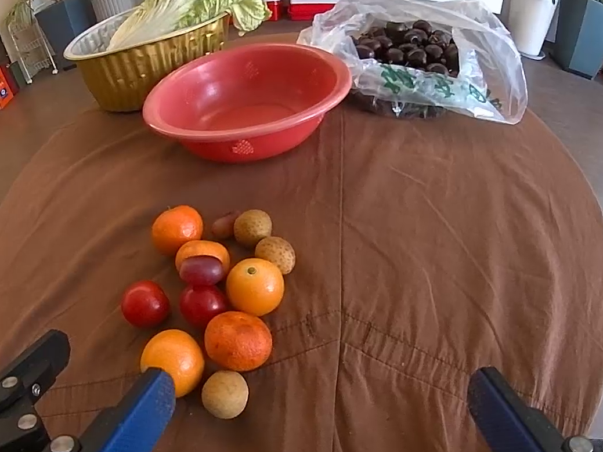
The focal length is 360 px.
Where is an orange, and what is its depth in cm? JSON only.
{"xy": [237, 341], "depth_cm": 18.1}
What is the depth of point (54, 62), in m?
1.694
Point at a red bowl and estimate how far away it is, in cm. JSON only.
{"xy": [249, 102], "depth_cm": 36.3}
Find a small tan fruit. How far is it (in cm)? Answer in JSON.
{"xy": [272, 249], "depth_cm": 22.7}
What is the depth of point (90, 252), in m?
0.253
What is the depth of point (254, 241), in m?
0.239
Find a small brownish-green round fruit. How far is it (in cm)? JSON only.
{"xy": [253, 226], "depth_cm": 23.7}
